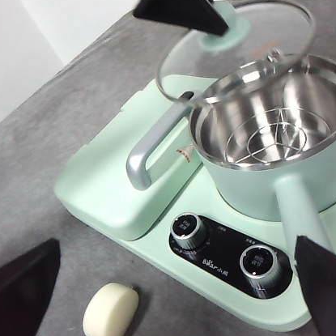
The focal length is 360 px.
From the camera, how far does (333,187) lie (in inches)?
12.86

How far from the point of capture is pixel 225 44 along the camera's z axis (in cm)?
36.8

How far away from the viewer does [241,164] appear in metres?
0.305

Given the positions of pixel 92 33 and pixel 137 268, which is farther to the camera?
pixel 92 33

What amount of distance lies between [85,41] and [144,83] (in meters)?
0.699

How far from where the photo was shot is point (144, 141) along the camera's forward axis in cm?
40.4

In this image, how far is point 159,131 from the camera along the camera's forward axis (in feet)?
1.335

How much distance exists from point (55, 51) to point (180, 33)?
33.35 inches

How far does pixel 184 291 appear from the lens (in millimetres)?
407

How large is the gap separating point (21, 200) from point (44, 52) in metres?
1.021

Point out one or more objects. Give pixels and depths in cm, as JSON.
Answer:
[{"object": "steel rack", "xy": [276, 134], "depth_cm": 34.8}]

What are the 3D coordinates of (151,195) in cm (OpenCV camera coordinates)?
(-1.9, 3.0, 40.1)

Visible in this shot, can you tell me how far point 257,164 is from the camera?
299 mm

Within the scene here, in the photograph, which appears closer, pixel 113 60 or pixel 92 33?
pixel 113 60

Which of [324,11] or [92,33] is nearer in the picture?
[324,11]

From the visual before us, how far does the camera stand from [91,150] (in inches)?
19.51

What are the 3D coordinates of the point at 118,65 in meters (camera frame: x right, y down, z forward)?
(-0.118, -0.242, 0.857)

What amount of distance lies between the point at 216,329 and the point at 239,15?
0.321 metres
